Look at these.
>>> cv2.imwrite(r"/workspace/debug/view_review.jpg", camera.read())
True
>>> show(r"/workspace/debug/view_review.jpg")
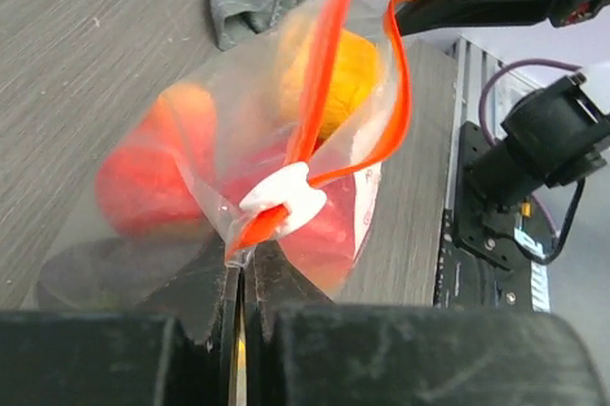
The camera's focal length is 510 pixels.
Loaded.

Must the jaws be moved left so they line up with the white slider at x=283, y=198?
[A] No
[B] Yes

A

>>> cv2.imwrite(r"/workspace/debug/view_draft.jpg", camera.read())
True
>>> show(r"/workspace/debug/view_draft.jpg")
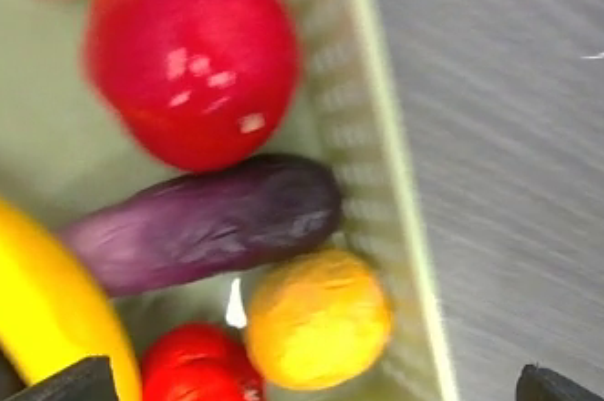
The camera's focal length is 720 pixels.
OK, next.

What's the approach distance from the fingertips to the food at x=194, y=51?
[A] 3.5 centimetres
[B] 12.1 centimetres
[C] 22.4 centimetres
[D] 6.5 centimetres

B

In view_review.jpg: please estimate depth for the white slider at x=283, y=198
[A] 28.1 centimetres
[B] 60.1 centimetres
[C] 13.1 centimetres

C

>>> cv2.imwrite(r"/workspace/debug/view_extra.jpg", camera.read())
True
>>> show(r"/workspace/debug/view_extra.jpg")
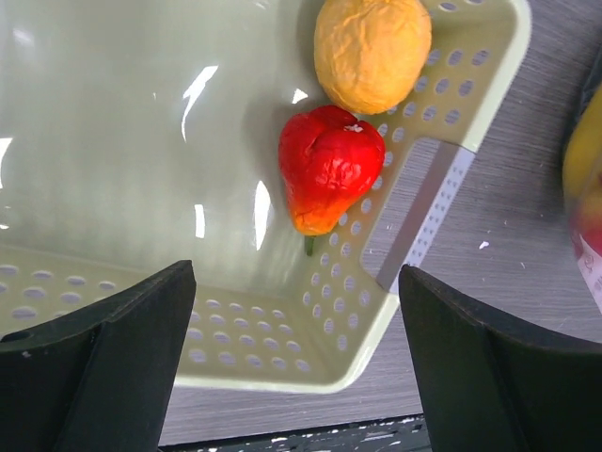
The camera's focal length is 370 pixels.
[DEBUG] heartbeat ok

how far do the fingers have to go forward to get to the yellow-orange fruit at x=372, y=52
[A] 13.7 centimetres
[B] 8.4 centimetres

B

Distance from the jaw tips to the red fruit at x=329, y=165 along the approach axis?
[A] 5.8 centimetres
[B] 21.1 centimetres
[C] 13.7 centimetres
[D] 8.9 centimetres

A

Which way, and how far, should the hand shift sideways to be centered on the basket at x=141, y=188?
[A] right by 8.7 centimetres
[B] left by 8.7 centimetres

B

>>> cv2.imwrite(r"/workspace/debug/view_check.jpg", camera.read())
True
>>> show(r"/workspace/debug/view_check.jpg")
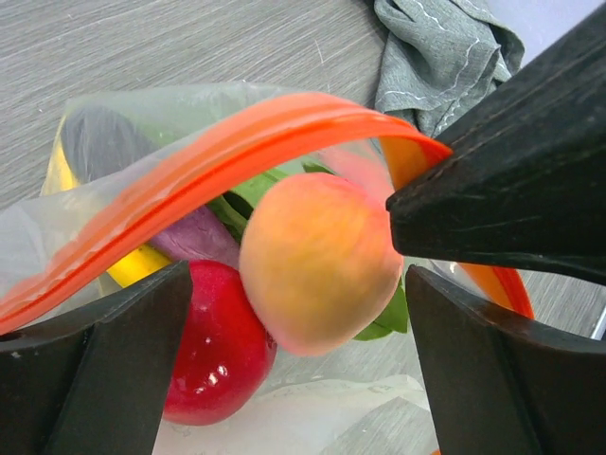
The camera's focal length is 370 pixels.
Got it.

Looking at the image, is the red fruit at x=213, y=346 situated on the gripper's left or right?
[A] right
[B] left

B

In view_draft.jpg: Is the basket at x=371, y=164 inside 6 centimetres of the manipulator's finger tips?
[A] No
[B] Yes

A

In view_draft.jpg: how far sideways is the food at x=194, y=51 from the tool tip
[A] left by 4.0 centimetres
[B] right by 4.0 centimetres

A

